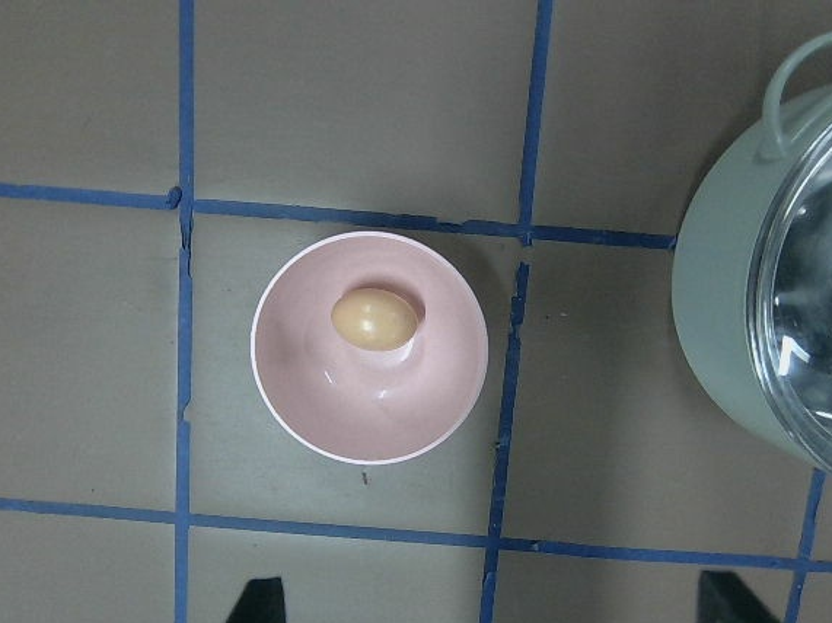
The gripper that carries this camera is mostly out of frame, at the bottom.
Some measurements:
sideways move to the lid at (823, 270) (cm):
right: 24.5
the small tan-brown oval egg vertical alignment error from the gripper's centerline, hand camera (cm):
up: 4.8
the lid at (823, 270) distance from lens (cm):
44.4
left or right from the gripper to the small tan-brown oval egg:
left
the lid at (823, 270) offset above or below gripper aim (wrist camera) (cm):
up: 8.1
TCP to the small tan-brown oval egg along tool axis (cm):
29.1
